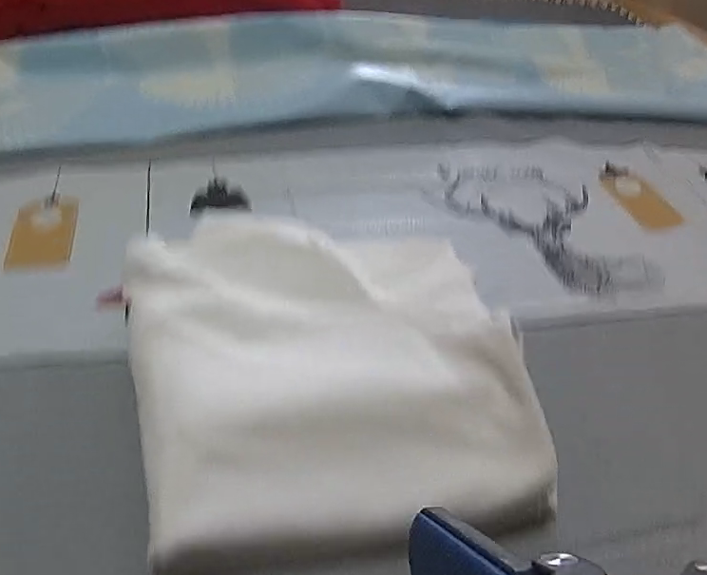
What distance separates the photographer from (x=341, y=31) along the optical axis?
0.974 metres

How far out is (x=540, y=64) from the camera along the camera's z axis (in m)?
1.047

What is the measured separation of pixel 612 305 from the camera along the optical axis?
0.580 meters

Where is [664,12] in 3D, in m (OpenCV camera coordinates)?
(0.774, -0.653, 1.495)

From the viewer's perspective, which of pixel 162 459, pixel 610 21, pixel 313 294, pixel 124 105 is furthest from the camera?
pixel 610 21

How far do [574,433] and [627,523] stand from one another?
0.250 feet

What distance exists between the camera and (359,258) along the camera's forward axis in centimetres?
53.8

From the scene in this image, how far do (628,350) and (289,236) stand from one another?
28.2 centimetres

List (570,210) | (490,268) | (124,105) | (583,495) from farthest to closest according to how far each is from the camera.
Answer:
(124,105) → (570,210) → (490,268) → (583,495)

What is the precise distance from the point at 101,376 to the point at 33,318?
0.094 m

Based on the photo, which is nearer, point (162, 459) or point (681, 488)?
point (162, 459)

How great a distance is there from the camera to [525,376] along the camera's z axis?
41.0 cm

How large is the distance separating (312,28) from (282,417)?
72.8cm

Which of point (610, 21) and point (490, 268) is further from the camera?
point (610, 21)

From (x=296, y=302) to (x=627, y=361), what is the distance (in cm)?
26.1

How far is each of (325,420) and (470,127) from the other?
0.577m

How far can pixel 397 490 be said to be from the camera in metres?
0.366

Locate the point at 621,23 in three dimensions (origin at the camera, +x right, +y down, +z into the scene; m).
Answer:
(0.632, -0.594, 1.452)

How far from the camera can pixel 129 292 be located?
1.560 ft

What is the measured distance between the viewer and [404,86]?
0.870 m

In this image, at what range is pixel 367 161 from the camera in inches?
30.13

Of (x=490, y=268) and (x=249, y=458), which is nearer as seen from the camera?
(x=249, y=458)

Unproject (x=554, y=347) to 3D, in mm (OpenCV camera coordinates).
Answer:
(156, 43, 528)
